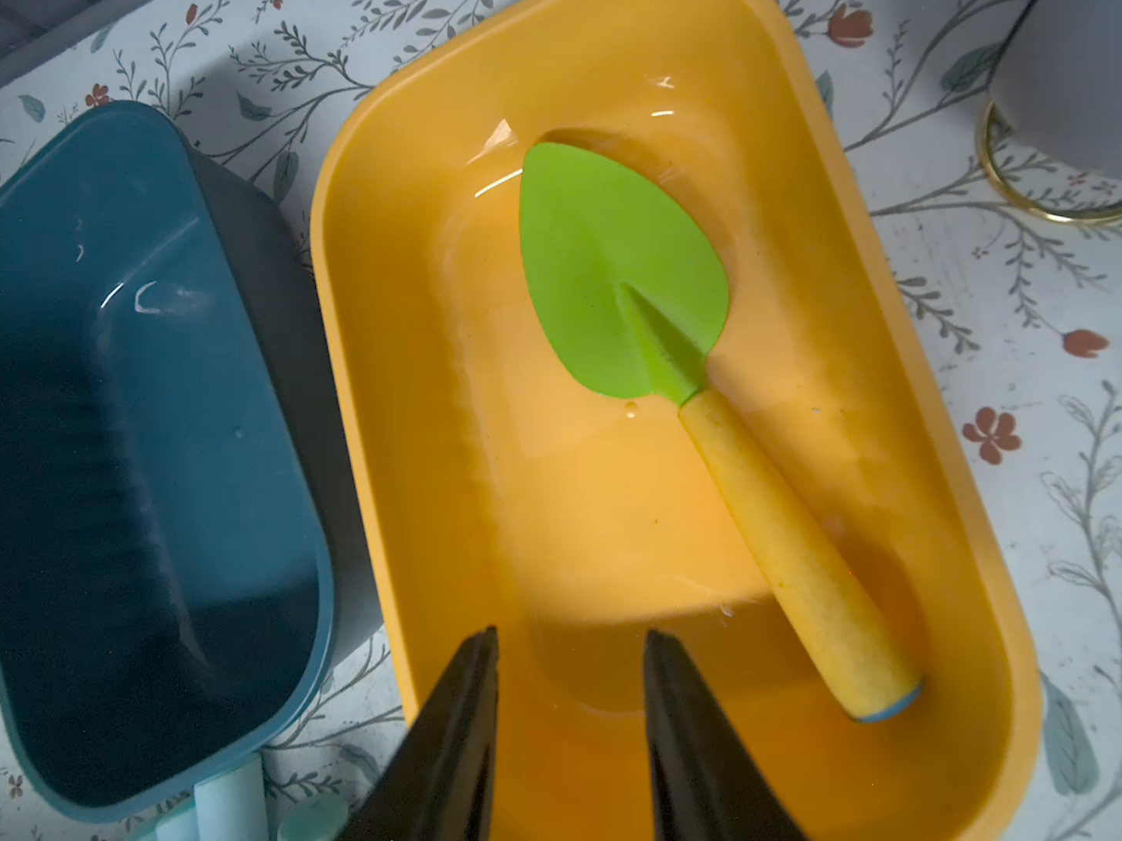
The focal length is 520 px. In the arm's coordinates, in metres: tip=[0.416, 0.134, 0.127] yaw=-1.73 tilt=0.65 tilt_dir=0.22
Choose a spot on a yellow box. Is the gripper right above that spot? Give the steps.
Yellow box: at (403, 410)
Spot straight below the gripper: (657, 549)
Error right in the image ≈ -0.089 m
Error up in the image ≈ 0.048 m
Image right, in the arm's axes = (cos(yaw), sin(yaw)) = (cos(-1.73), sin(-1.73)) = (-0.159, -0.987)
Image up, in the arm's axes = (-sin(yaw), cos(yaw)) = (0.987, -0.159)
Move = error right × image right + error up × image up = -0.089 × (-0.159, -0.987) + 0.048 × (0.987, -0.159) = (0.062, 0.080) m
Goal = tip + move = (0.416, 0.134) + (0.062, 0.080) = (0.478, 0.214) m
Length of the move = √(0.062² + 0.080²) = 0.101 m
Lined up (within 0.02 m)? 0.101 ≥ 0.02, so no
